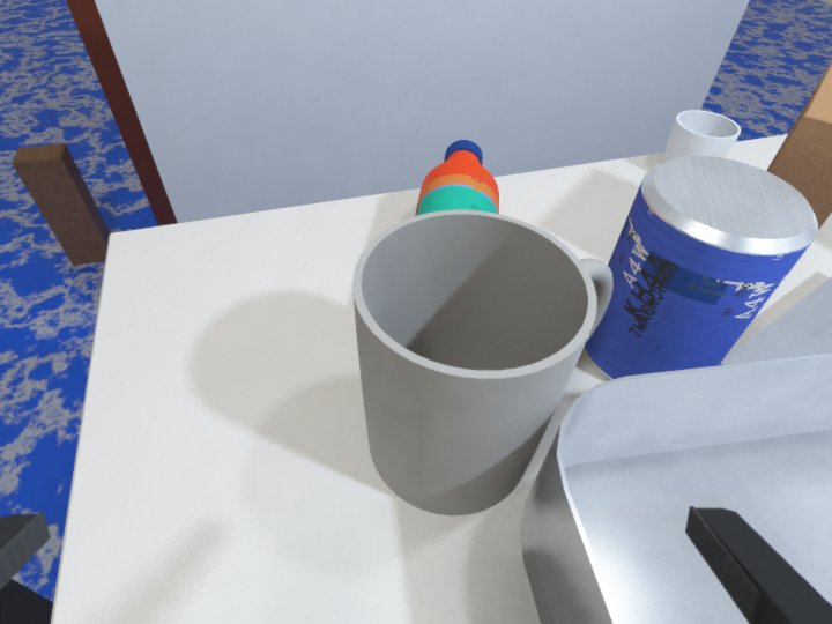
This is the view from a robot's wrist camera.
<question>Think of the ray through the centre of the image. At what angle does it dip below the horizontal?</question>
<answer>46 deg</answer>
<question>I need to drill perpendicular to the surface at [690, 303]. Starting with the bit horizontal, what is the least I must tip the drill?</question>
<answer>0 deg</answer>
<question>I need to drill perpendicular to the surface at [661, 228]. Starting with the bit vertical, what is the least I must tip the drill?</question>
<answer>90 deg</answer>
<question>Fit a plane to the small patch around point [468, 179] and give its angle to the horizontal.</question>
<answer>10 deg</answer>
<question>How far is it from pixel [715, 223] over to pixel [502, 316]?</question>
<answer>97 millimetres</answer>
